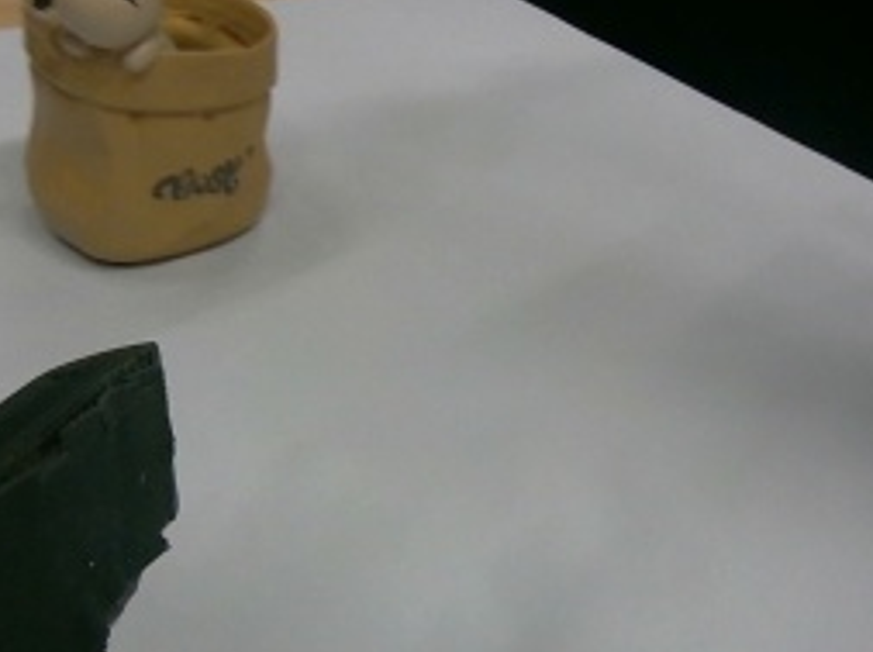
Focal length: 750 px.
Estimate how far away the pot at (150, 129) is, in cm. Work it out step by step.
Real size ≈ 7.3 cm
Edges: (32, 100), (270, 100)
Size in pixels = 270 - 32 = 238 px
Depth = focal length × real size / size in pixels = 750 × 7.3 / 238 = 23.0 cm
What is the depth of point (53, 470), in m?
0.066
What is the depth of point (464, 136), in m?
0.398
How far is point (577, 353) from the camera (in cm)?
28.7
